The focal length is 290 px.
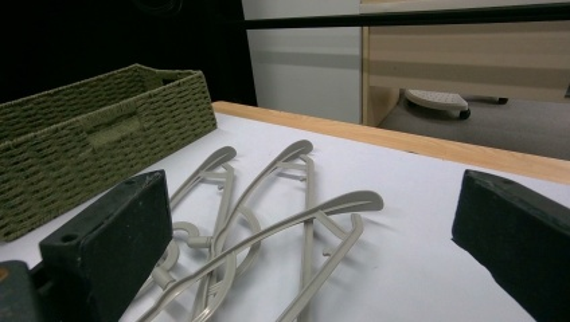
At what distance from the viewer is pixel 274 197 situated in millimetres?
390

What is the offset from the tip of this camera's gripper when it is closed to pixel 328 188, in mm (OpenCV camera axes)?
(51, 28, 279)

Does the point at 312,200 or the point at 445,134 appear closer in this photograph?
the point at 312,200

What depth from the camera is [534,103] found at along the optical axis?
1.72 m

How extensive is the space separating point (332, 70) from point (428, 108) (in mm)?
743

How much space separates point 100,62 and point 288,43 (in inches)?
36.75

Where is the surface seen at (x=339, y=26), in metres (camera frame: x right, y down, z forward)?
(0.213, -0.520, 1.110)

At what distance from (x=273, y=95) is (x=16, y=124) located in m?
1.40

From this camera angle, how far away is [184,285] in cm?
27.9

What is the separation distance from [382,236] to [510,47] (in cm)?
122.3

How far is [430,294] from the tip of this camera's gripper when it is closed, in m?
0.21

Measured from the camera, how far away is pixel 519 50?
1.10 m

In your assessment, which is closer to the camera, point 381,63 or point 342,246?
point 342,246

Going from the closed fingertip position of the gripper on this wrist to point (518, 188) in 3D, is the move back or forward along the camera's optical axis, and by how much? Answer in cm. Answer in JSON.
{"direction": "back", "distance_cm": 3.4}

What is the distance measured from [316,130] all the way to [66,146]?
1.336 feet

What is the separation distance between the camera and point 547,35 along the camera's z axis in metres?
1.04

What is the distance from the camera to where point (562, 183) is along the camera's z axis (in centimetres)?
36.4

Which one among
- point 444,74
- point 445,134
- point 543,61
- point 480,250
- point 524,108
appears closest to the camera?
point 480,250

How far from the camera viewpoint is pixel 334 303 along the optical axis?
0.26 metres

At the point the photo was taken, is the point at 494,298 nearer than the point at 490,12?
Yes

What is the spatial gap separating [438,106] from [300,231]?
5.478ft

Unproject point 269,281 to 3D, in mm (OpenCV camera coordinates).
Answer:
(-14, 117, 284)

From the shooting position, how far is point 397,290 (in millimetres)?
258

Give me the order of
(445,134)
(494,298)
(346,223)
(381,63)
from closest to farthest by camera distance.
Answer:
1. (494,298)
2. (346,223)
3. (381,63)
4. (445,134)

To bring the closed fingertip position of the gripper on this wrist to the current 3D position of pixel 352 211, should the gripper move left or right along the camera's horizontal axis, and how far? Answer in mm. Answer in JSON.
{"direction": "right", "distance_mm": 71}

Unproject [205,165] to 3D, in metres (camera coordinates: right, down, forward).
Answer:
(-0.123, 0.006, 0.455)

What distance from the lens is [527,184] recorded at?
1.145ft
